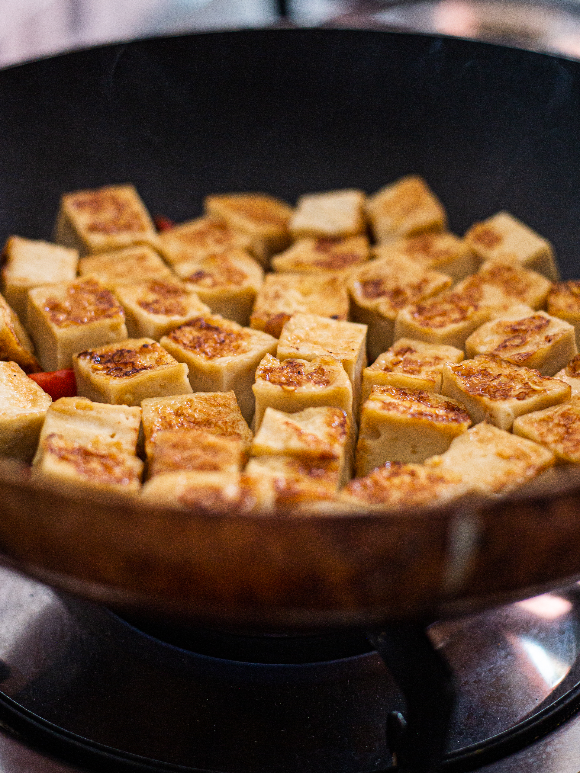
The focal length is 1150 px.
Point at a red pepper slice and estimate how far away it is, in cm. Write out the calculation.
Pixel: (56, 383)
Edge pixels: (29, 377), (76, 386)
Apparent span = sqrt((76 - 29)^2 + (386 - 377)^2) = 48 px
Actual span: about 1.3 cm
Depth = focal length * actual span / apparent span = 1150 * 1.3 / 48 = 31.1 cm
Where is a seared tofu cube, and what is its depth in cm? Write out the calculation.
Pixel: (403, 488)
Edge pixels: (339, 494), (465, 485)
Apparent span = sqrt((465 - 339)^2 + (494 - 485)^2) = 126 px
Actual span: about 2.8 cm
Depth = focal length * actual span / apparent span = 1150 * 2.8 / 126 = 25.6 cm
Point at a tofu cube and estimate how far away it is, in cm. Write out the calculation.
Pixel: (501, 389)
Edge pixels: (444, 382), (569, 397)
Apparent span = sqrt((569 - 444)^2 + (397 - 382)^2) = 126 px
Actual span: about 3.2 cm
Depth = focal length * actual span / apparent span = 1150 * 3.2 / 126 = 29.2 cm
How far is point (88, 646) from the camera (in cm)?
29.3
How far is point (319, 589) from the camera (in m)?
0.223
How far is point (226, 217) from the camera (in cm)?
38.6
